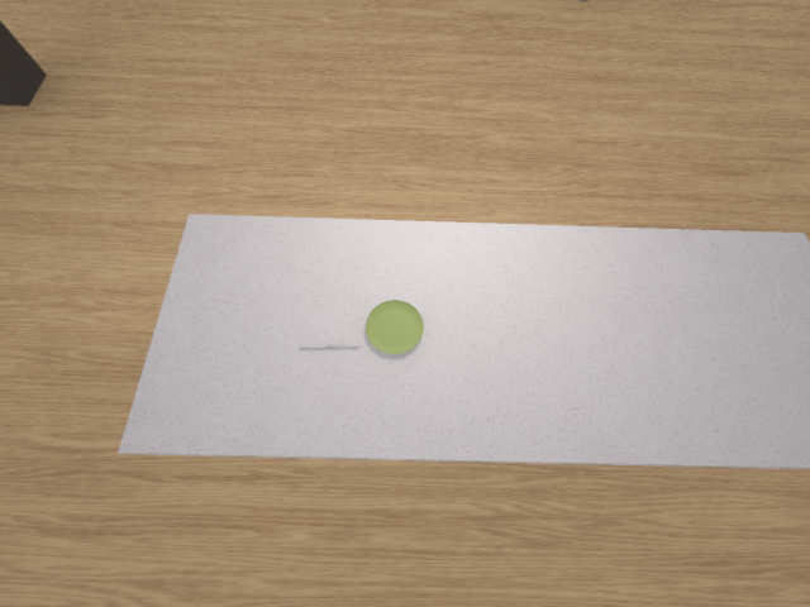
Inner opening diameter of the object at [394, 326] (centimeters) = 14
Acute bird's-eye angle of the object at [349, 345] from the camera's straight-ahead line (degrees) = 85
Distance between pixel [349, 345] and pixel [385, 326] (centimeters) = 10
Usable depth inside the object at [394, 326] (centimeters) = 1
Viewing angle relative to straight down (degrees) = 24
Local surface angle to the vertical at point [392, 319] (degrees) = 90
